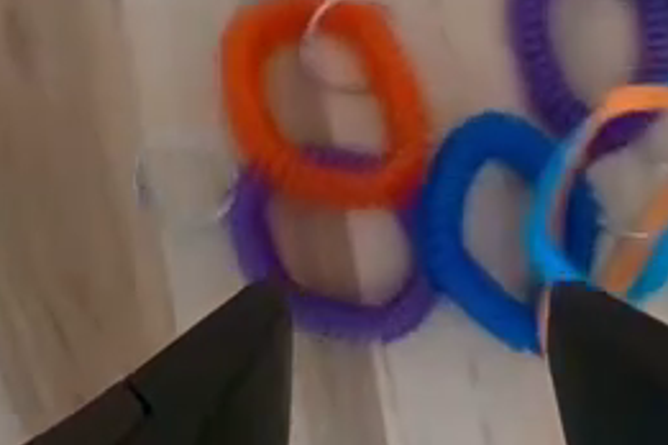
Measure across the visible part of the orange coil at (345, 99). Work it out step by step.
Physical size ≈ 4.5 cm
Opposite edges: (226, 99), (421, 99)
Apparent size = 421 - 226 = 195 px
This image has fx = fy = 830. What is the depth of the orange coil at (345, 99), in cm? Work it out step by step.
Distance = focal length · physical size / apparent size = 830 · 4.5 / 195 = 19.2 cm
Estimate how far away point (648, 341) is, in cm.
8.5
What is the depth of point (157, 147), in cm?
19.7
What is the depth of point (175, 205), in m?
0.20
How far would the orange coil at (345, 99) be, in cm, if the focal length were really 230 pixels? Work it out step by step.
Distance = focal length · physical size / apparent size = 230 · 4.5 / 195 = 5.3 cm
